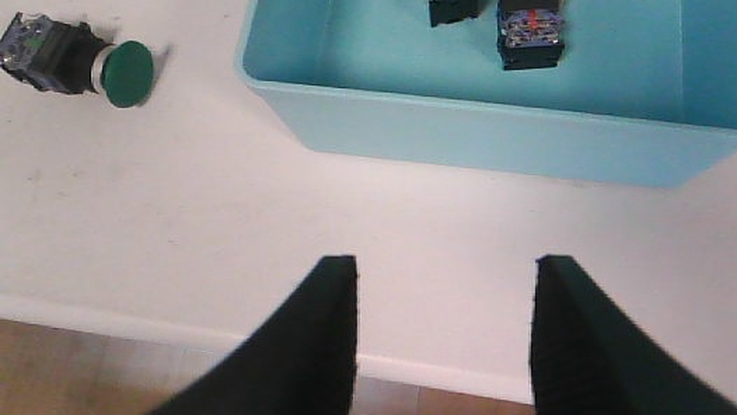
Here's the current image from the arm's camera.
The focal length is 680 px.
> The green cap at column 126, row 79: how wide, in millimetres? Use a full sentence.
Side to side, the width of the green cap at column 126, row 79 is about 29 millimetres.
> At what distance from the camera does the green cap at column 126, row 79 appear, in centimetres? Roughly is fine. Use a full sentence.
The estimated depth of the green cap at column 126, row 79 from the camera is 38 centimetres.
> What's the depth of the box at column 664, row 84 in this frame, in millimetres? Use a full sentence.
The estimated depth of the box at column 664, row 84 from the camera is 398 millimetres.
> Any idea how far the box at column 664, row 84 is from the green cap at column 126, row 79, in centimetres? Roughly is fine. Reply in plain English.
Straight-line distance, the box at column 664, row 84 to the green cap at column 126, row 79: 30 centimetres.
